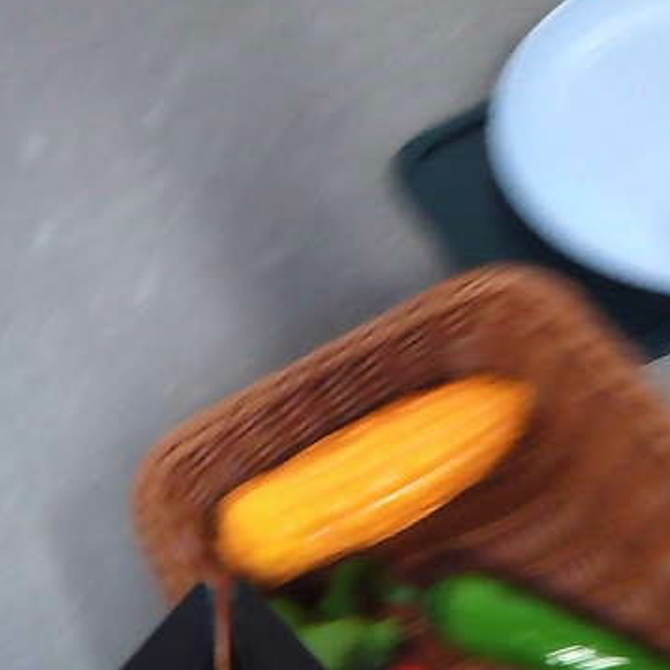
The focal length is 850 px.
After turning this image 90 degrees to the right, is the green pepper at <492, 620> in the top or bottom half? -> Bottom
Supposing the image were spun a quarter turn twice, would the yellow corn cob at <382, 473> lie to the left or right of the green pepper at <492, 620>? -> Right
